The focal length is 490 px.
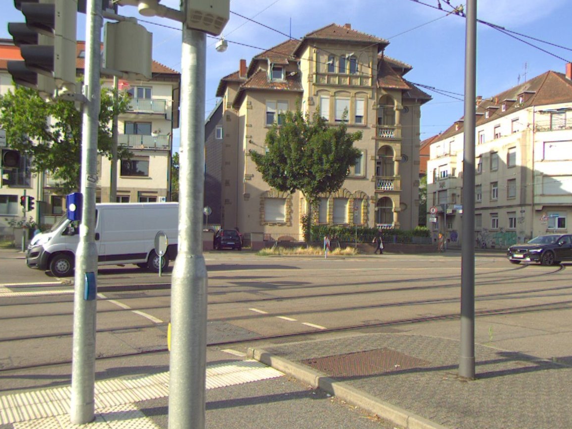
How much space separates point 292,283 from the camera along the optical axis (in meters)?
12.5

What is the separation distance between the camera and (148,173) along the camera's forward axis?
35.7 metres

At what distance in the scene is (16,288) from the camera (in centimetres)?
967

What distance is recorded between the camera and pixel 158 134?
3593 cm

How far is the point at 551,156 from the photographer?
51.9m

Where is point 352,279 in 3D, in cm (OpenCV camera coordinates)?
(184, 179, 1411)

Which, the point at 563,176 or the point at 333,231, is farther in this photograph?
the point at 563,176

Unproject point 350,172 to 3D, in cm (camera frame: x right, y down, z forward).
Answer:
(496, -313, 3930)

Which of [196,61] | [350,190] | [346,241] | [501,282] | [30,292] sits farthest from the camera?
[350,190]

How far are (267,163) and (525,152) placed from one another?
3456 cm

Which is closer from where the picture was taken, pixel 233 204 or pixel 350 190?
pixel 350 190

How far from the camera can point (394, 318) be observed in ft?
26.8

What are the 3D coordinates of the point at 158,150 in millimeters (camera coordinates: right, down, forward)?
(-9581, -4622, 35895)

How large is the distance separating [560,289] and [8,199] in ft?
118

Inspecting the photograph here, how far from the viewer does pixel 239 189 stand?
41.1 metres

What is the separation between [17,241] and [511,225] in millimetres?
48219

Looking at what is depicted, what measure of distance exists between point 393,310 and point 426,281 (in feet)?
18.4

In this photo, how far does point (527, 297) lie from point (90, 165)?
10443 millimetres

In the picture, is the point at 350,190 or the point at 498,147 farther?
the point at 498,147

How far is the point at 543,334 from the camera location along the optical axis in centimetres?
727

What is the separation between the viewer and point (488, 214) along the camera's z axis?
197 feet

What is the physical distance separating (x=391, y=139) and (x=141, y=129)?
21.9 meters

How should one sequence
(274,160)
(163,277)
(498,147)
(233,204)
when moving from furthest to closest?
(498,147) → (233,204) → (274,160) → (163,277)
